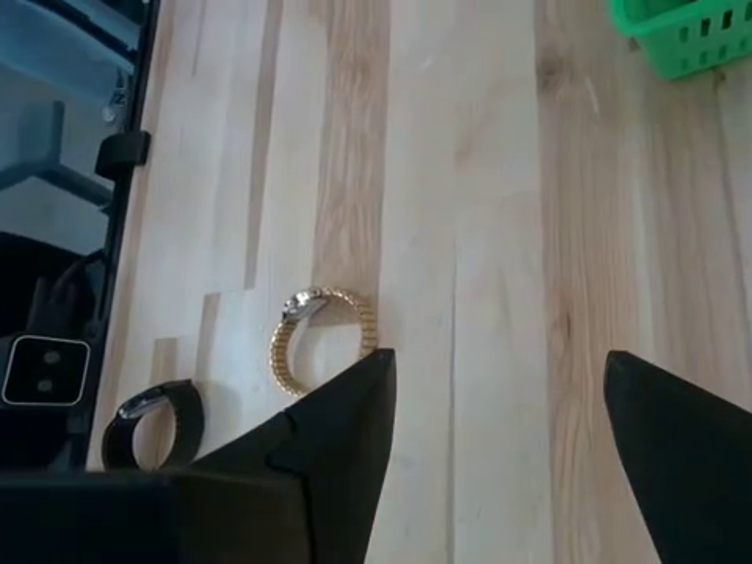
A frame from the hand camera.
Operator: Is the gripper going to be short of the black watch @ <157, 426> even after moving 100 mm in the direction it points?
Robot: Yes.
Operator: What's the left-right separation from the fingertips to the black watch @ <157, 426>?
Robot: Left by 196 mm.
Operator: Homework: in the wrist camera image, how far above or below the gripper axis is the black watch @ <157, 426>?
Robot: Down by 139 mm.
